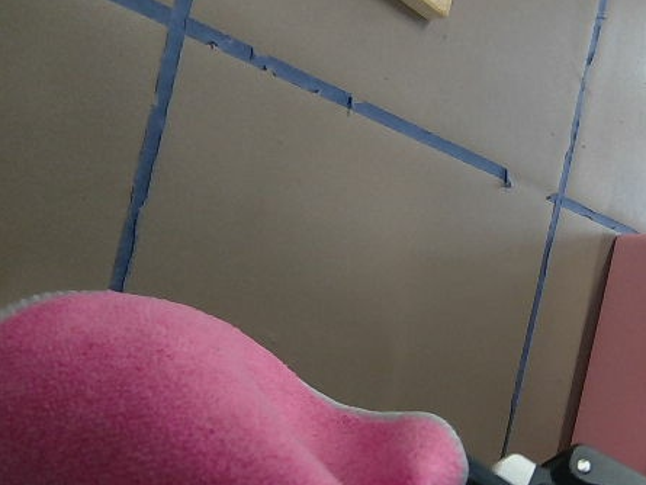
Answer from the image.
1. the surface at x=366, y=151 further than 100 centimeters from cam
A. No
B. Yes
A. No
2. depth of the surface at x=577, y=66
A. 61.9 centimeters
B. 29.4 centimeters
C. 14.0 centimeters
A. 61.9 centimeters
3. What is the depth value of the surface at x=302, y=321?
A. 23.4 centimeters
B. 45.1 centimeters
B. 45.1 centimeters
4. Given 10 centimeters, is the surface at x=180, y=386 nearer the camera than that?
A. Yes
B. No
B. No
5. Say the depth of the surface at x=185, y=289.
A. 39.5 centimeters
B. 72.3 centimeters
A. 39.5 centimeters
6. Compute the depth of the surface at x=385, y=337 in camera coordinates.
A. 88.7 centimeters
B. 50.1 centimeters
B. 50.1 centimeters
